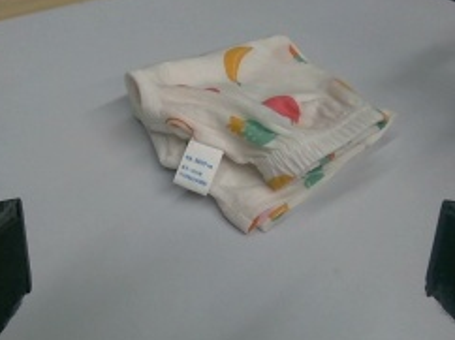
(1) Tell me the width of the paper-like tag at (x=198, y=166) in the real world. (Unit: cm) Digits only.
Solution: 2.1
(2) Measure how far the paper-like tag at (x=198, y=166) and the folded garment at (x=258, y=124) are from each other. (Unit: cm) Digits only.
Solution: 4.2
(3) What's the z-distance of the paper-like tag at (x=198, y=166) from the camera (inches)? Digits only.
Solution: 9.0
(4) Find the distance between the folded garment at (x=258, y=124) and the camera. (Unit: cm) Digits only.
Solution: 23.2
